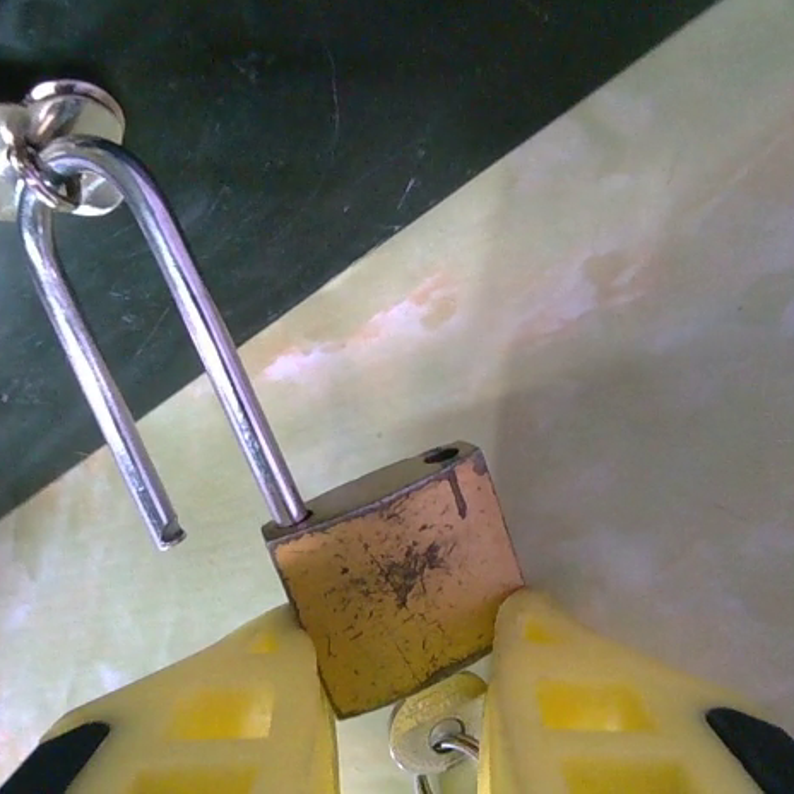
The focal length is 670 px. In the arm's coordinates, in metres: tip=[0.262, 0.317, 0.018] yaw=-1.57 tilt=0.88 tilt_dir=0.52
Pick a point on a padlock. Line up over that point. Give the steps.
Padlock: at (392, 572)
Spot straight below the gripper: (437, 640)
Offset right in the image: about 0.008 m, after correcting for the viewing angle (in raw pixels, the point is left of the landing spot)
Offset up in the image: about 0.010 m
Image right, in the arm's axes = (cos(yaw), sin(yaw)) = (cos(-1.57), sin(-1.57)) = (0.001, -1.000)
Image up, in the arm's axes = (-sin(yaw), cos(yaw)) = (1.000, 0.001)
Move = offset right * image right + offset up * image up = 0.008 * (0.001, -1.000) + 0.010 * (1.000, 0.001) = (0.010, -0.008) m
Goal = tip + move = (0.262, 0.317) + (0.010, -0.008) = (0.272, 0.309) m
Length of the move = sqrt(0.010^2 + (-0.008)^2) = 0.013 m
Lined up already (within 0.02 m)? 0.013 < 0.02, so yes
